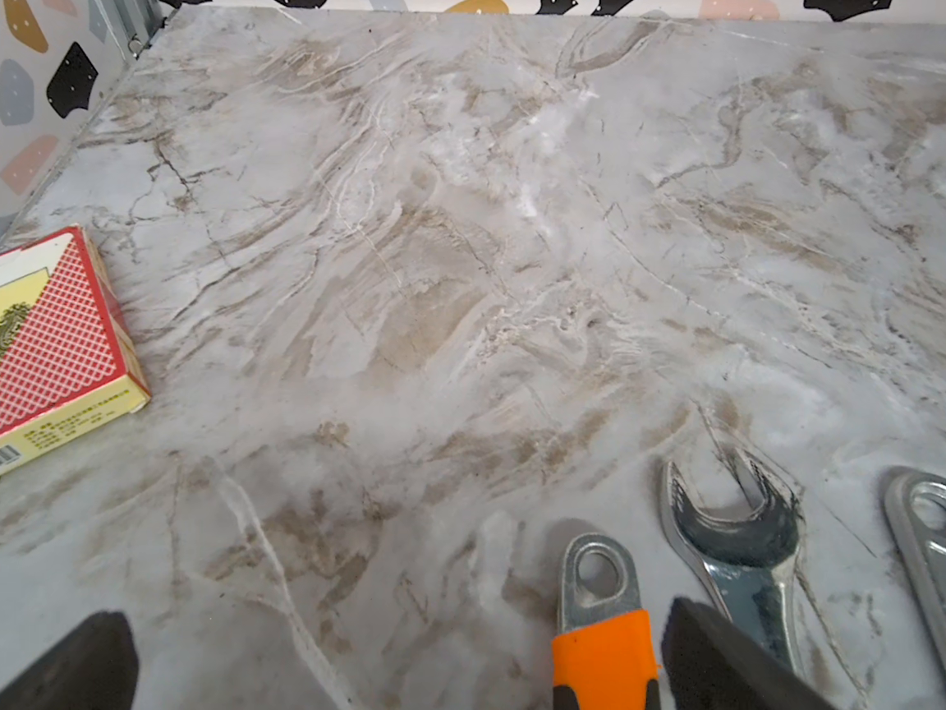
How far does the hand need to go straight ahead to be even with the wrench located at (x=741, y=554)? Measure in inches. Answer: 2.4 in
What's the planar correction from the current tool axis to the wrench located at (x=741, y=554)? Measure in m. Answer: 0.105 m right / 0.050 m down
